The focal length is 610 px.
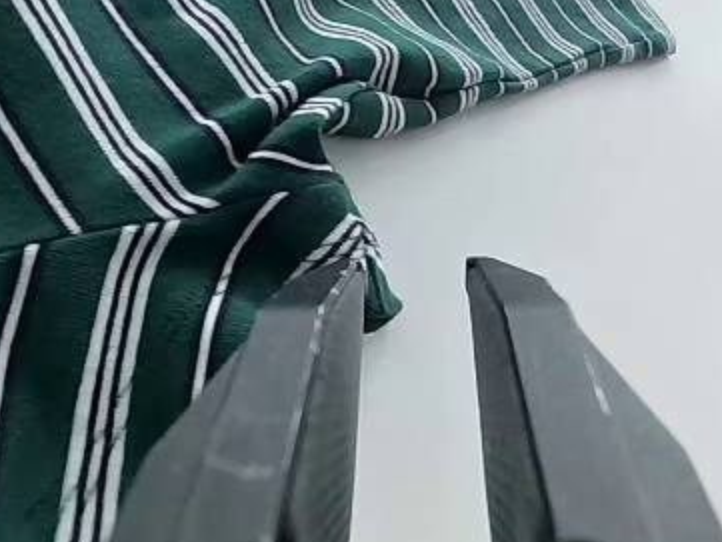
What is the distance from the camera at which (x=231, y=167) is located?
148 mm

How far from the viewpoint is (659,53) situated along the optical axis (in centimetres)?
27.8

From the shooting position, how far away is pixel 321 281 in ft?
0.274

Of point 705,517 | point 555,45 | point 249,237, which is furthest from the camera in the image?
point 555,45

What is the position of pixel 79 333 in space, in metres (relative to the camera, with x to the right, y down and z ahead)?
(-0.055, 0.012, 0.122)

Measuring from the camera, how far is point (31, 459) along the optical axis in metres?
0.113

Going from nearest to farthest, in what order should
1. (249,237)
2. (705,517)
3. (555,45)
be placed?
(705,517)
(249,237)
(555,45)

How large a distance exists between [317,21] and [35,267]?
0.110 m

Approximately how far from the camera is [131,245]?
13.1 centimetres

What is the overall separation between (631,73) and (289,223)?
7.86 inches

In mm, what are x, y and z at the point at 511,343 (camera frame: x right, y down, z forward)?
(18, 8, 70)

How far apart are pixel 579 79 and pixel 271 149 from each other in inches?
6.23

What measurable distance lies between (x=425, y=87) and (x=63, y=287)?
123mm

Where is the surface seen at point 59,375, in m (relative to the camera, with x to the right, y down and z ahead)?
(-0.057, 0.020, 0.119)

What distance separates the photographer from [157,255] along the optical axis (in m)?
0.133

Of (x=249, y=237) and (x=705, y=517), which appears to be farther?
(x=249, y=237)

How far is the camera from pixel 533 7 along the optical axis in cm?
25.1

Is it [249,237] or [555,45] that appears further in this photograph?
[555,45]

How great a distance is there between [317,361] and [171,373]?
0.066 metres

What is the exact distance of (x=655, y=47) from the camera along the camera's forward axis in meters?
0.275

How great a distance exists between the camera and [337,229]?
147mm

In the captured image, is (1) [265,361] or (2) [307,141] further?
(2) [307,141]

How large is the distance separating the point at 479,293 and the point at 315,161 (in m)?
0.079
